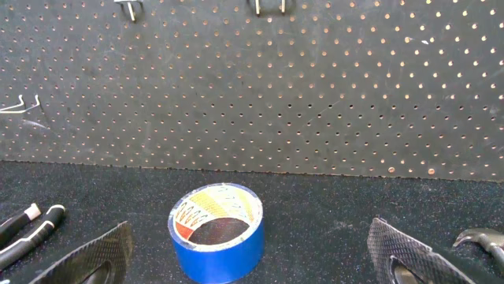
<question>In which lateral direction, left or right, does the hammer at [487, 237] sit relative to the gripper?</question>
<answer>Right.</answer>
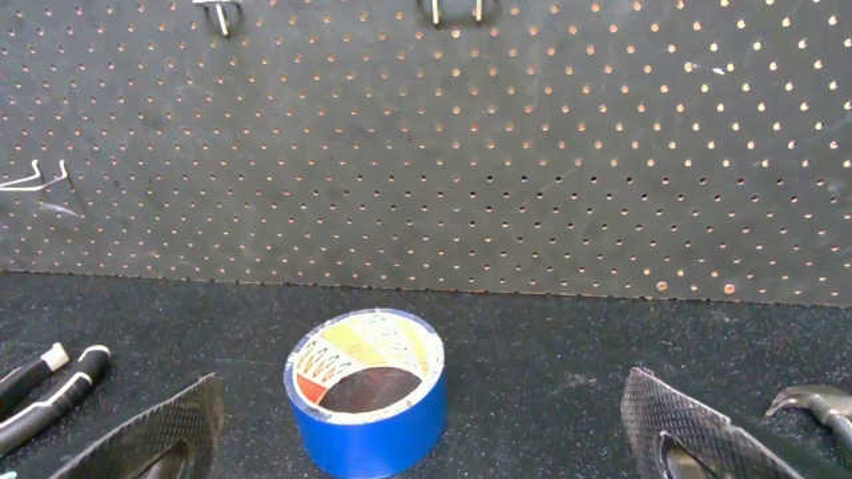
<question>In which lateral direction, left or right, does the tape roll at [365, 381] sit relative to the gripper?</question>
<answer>Left.</answer>
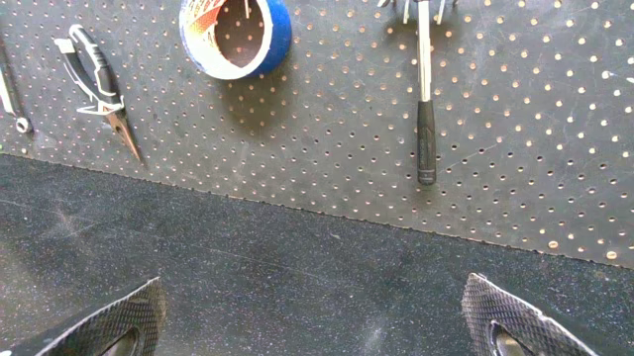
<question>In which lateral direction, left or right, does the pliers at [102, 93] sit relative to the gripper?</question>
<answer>Left.</answer>
